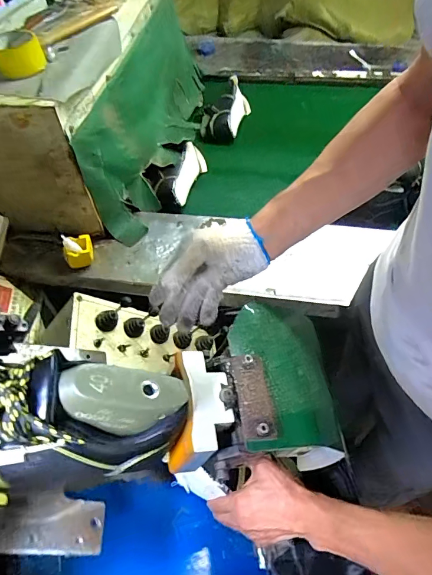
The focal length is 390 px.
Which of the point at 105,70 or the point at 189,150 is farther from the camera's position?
the point at 189,150

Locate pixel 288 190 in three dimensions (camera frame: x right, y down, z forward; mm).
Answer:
(88, -117, 469)

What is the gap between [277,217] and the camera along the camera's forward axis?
0.465 meters

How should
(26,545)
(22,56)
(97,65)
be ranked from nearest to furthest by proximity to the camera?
1. (26,545)
2. (22,56)
3. (97,65)

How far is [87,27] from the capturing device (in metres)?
0.841

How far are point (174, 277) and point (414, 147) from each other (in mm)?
302

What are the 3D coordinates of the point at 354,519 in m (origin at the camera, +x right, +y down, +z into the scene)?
(0.154, 0.259, 0.434)

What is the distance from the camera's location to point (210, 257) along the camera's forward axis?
18.00 inches

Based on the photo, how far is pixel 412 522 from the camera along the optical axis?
405 millimetres

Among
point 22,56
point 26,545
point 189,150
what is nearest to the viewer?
point 26,545

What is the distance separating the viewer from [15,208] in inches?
35.60

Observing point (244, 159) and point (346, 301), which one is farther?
point (244, 159)

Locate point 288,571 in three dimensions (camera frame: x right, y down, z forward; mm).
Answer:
(112, 441, 604)

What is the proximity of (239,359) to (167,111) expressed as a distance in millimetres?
1005

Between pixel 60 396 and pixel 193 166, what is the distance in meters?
0.970

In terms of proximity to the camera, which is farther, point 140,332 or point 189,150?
point 189,150

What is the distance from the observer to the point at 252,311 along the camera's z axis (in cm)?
45.6

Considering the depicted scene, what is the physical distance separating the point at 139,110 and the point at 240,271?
0.740 meters

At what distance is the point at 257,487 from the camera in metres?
0.507

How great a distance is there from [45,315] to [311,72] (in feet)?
3.964

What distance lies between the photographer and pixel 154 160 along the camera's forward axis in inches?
41.32

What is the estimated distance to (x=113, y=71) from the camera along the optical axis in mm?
897

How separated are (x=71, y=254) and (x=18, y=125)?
28.0cm
